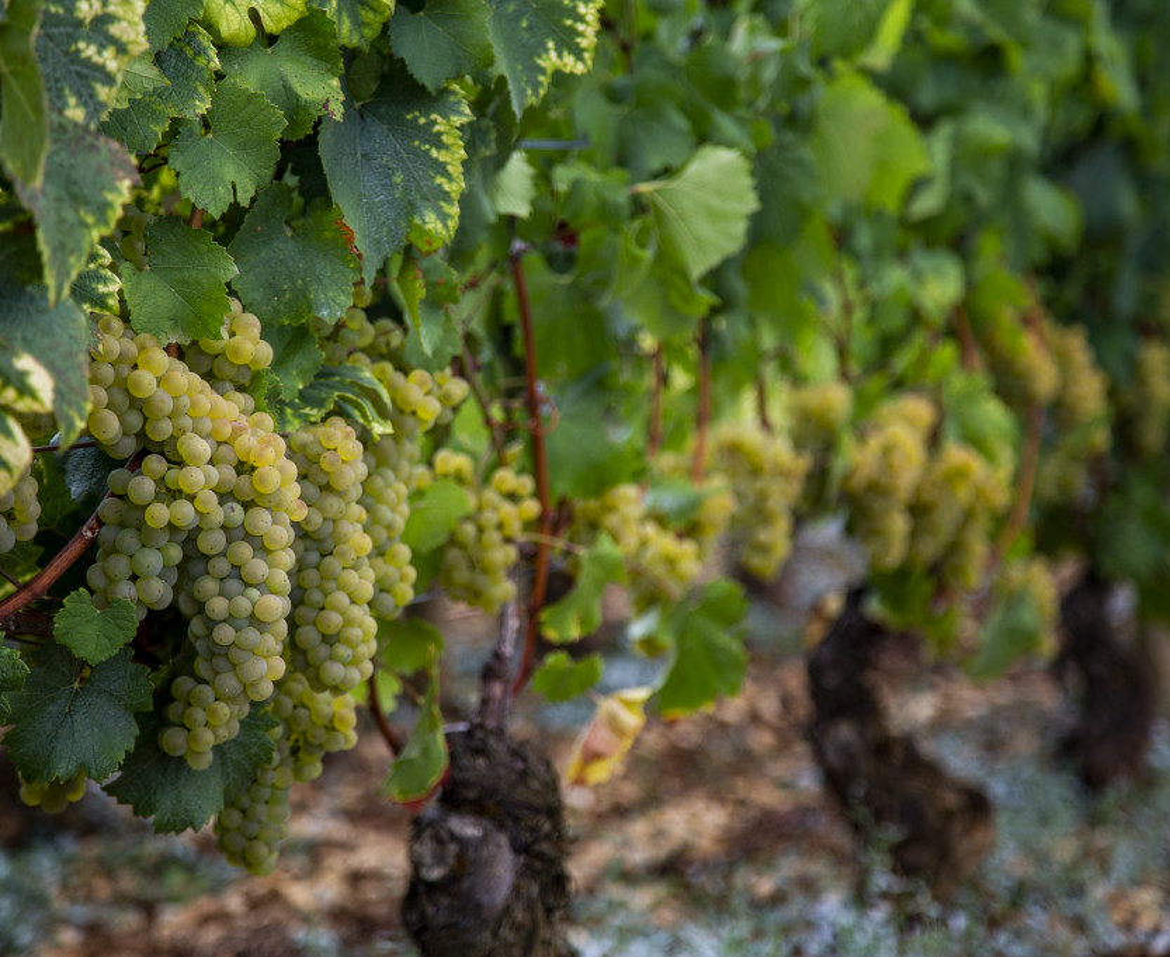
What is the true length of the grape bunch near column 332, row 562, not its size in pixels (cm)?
14.8 cm.
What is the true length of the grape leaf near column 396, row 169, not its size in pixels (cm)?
11.2 cm.
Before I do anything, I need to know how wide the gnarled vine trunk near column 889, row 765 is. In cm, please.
10.7 cm.
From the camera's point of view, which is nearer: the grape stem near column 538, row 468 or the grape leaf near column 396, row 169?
The grape leaf.
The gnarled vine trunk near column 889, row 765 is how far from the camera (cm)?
179.8 cm.
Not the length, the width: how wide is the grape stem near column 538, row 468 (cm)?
0.9 cm.
